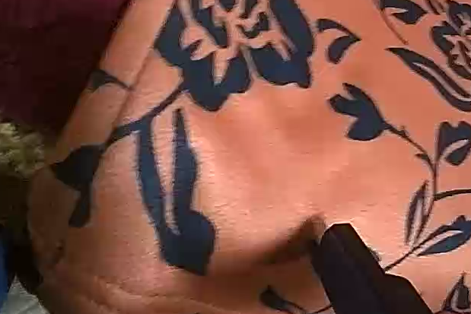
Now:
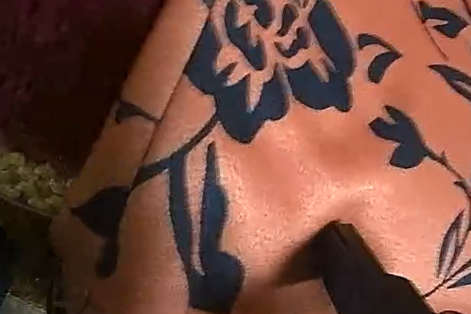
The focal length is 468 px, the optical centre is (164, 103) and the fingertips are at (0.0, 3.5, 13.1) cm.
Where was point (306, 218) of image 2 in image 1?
[271, 182]
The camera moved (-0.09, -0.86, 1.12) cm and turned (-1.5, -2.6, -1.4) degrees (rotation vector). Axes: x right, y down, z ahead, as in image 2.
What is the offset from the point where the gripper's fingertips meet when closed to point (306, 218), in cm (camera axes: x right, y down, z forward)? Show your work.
Match in image 1: (271, 182)
Lens distortion: too large to triangulate
Depth ≈ 9.8 cm
Right of the camera ≈ 3.1 cm
Down from the camera ≈ 2.6 cm
Offset = (right, down, depth) − fingertips = (3.1, 2.6, 9.8) − (0.0, 3.5, 13.1) = (3.1, -0.9, -3.3) cm
If I closed now, would that point be between the fingertips? maybe
